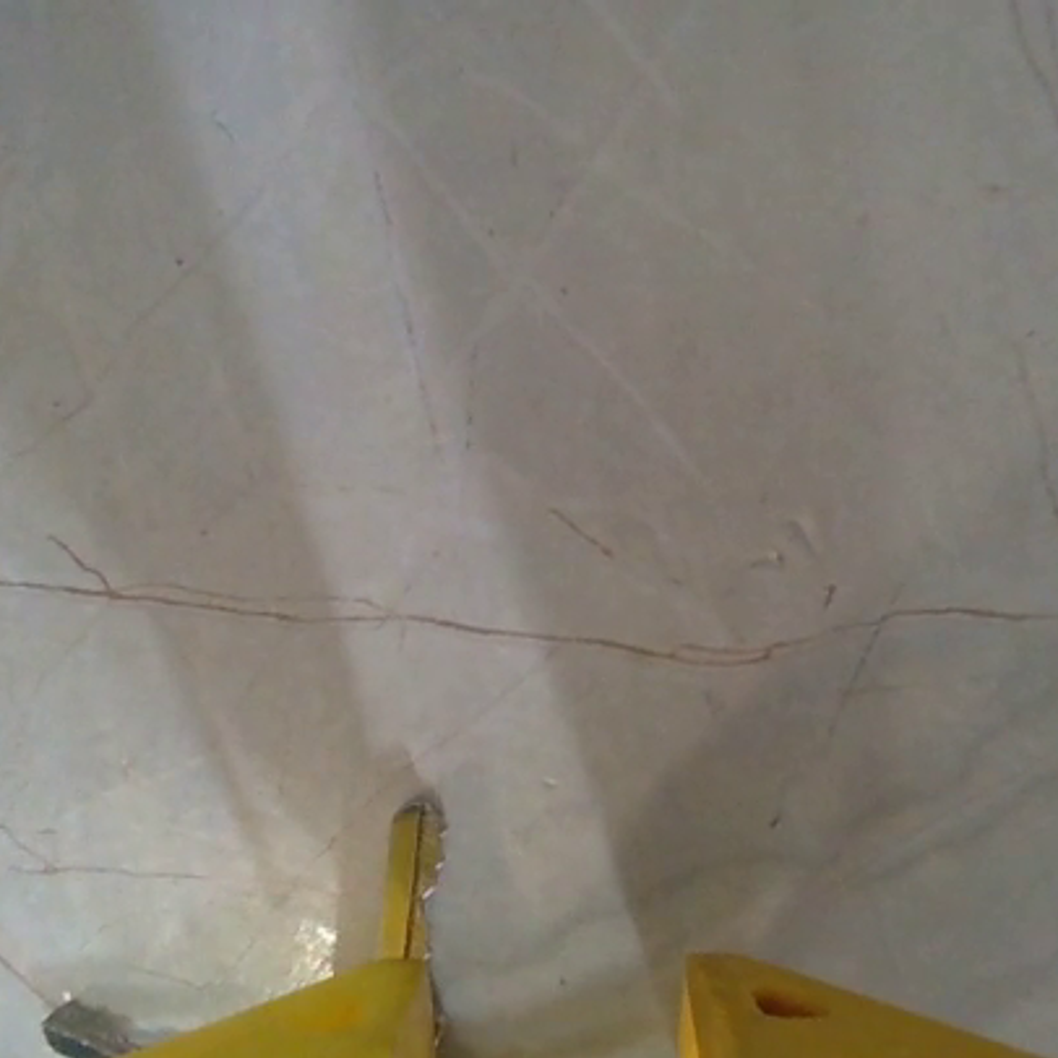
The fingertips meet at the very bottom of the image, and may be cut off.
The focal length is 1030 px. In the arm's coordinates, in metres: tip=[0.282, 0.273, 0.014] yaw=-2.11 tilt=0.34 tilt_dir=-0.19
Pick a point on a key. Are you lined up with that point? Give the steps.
Key: pixel (407, 874)
Going straight down, the gripper lands at: (558, 998)
Gap right in the image: about -0.014 m
Gap up in the image: about 0.012 m
Image right, in the arm's axes = (cos(yaw), sin(yaw)) = (cos(-2.11), sin(-2.11)) = (-0.513, -0.858)
Image up, in the arm's axes = (-sin(yaw), cos(yaw)) = (0.858, -0.513)
Move = gap right * image right + gap up * image up = -0.014 * (-0.513, -0.858) + 0.012 * (0.858, -0.513) = (0.017, 0.006) m
Goal = tip + move = (0.282, 0.273) + (0.017, 0.006) = (0.299, 0.279) m
Length of the move = sqrt(0.017^2 + 0.006^2) = 0.018 m
Lined up (within 0.02 m)? 0.018 < 0.02, so yes
